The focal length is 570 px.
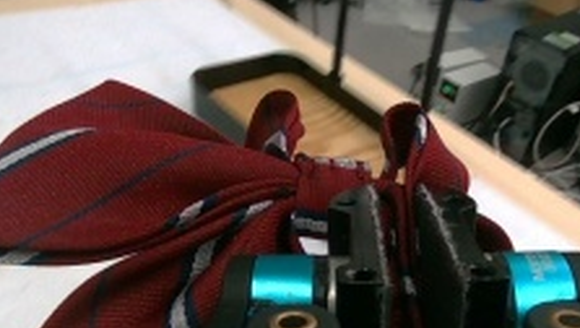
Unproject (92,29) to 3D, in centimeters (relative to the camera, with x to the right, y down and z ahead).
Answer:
(-17.7, -12.0, 54.0)

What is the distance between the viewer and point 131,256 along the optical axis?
0.10m

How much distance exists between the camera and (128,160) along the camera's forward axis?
10.8 centimetres

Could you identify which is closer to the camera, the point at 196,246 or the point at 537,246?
the point at 196,246

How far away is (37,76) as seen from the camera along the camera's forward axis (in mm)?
461

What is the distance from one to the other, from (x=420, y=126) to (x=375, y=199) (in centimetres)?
2.8

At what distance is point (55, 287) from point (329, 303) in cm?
25.1

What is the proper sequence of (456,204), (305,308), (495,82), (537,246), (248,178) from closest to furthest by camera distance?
1. (305,308)
2. (456,204)
3. (248,178)
4. (537,246)
5. (495,82)

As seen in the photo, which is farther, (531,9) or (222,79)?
(531,9)

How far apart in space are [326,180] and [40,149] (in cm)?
5.6

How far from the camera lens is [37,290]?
0.29 metres

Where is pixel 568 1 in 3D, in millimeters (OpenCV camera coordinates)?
(1203, -701, 2405)

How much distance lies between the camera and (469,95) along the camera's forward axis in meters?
1.67

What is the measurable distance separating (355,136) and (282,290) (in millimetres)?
343

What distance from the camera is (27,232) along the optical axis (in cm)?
10.2

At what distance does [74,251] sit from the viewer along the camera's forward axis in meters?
0.10

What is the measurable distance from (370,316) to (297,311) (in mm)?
11

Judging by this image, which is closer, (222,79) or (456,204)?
(456,204)

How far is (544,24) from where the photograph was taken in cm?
155.9

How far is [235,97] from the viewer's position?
0.44 meters

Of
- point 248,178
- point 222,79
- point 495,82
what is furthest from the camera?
point 495,82

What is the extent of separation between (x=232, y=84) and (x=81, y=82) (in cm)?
11.9

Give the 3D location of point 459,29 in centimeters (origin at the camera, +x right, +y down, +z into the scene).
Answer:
(73.8, -57.9, 246.1)
